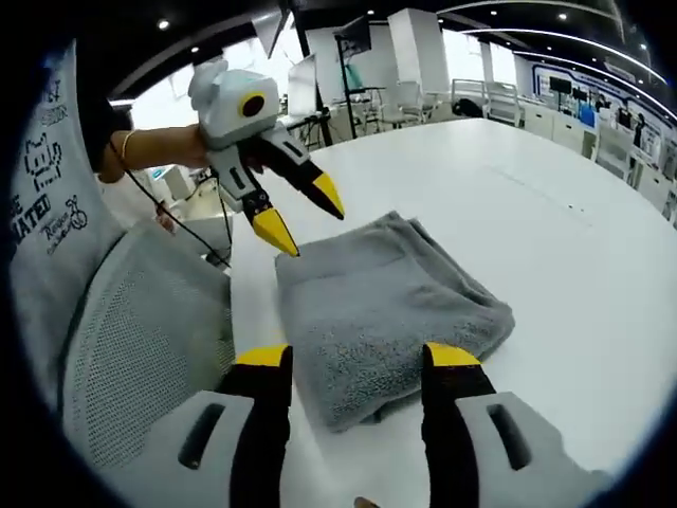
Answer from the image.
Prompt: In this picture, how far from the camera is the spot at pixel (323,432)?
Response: 5.5 inches

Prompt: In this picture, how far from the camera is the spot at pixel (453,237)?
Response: 11.2 inches

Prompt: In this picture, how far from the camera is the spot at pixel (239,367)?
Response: 3.2 inches

